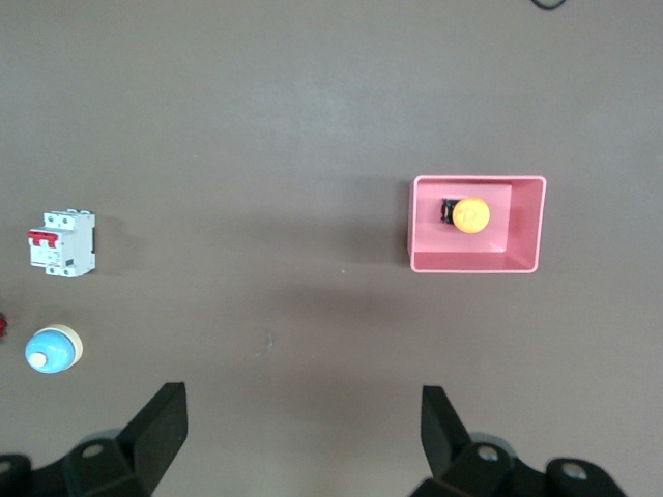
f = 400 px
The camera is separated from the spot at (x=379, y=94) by 19.1 in.
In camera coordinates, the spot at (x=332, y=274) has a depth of 20.9 in.
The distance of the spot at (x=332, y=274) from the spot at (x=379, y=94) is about 9.2 in.
